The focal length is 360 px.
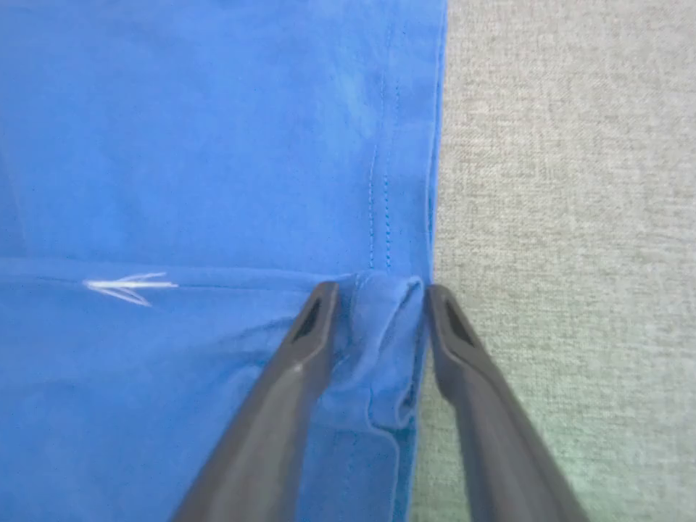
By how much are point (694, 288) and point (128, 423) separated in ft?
0.528

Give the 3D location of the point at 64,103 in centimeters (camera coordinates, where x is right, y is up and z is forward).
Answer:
(-10.7, 6.0, 13.7)

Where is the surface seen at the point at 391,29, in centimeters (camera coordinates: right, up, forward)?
(1.5, 8.1, 12.2)

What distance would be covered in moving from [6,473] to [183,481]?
0.057m

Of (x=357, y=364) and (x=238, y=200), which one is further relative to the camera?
(x=238, y=200)

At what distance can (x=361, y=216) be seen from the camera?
10.8 cm

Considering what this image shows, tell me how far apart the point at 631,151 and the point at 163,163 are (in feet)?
0.490

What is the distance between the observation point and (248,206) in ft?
0.383

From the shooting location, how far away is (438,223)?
0.103m

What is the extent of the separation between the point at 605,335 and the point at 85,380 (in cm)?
14.7

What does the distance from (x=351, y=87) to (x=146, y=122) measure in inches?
2.95

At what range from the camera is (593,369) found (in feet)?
0.287

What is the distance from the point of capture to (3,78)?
14.3cm

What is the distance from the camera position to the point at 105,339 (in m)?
0.110

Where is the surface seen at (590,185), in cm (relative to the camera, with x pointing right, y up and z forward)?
(7.0, 2.2, 9.9)

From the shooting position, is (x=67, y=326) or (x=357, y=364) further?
(x=67, y=326)

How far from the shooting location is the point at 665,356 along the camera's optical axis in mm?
86

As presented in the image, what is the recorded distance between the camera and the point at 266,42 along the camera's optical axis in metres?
0.129

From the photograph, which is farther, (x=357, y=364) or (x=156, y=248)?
(x=156, y=248)

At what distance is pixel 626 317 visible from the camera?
89mm

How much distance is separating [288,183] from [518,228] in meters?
0.071
